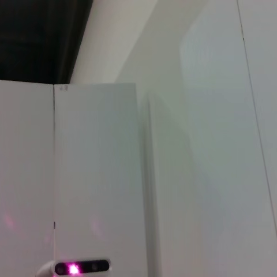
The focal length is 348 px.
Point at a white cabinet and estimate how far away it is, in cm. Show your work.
Pixel: (92, 173)
Endpoints: (56, 182), (141, 179)
Span in the image = sqrt((141 - 56)^2 + (182 - 179)^2) = 85 px
True span: about 32.9 cm
Depth = focal length * true span / span in the image = 348 * 32.9 / 85 = 134.7 cm
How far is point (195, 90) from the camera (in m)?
1.118
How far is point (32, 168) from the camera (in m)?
1.371
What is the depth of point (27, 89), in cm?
145.4
